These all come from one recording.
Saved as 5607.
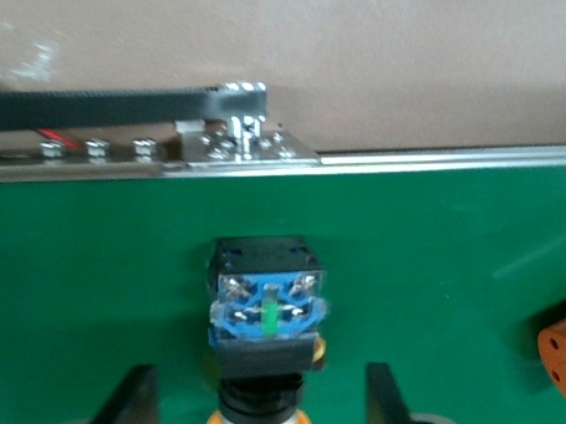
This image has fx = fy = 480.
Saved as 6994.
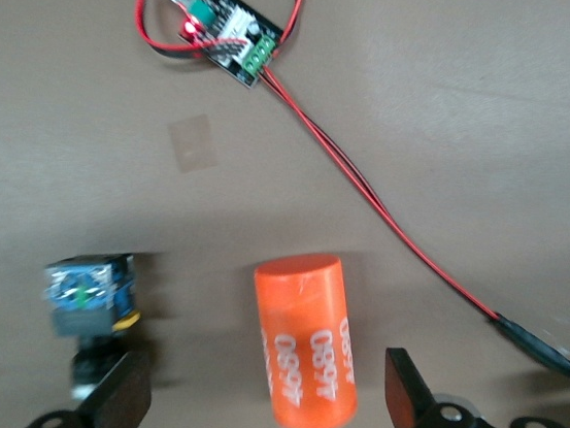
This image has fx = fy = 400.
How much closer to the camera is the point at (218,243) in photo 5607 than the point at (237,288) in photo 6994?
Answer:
0.064 m.
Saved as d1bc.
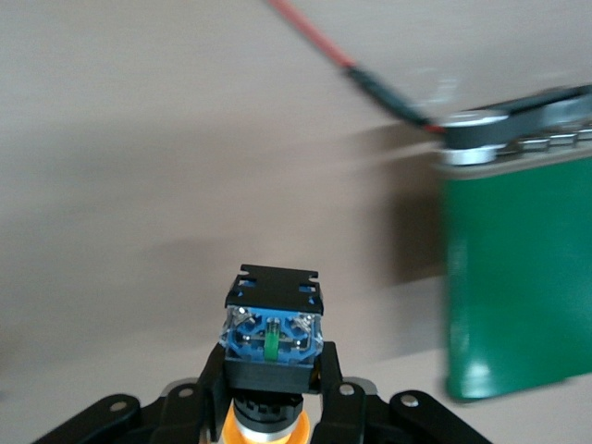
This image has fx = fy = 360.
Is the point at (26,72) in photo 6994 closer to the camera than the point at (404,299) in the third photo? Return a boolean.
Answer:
True
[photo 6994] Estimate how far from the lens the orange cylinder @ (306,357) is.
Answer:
0.190 m.
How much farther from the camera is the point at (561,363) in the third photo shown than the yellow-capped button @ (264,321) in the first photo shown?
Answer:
0.062 m.
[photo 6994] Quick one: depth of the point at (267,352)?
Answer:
0.201 m.
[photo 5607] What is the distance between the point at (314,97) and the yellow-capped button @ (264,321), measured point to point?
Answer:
0.119 m.
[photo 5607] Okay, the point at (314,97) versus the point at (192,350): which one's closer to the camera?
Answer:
The point at (192,350).
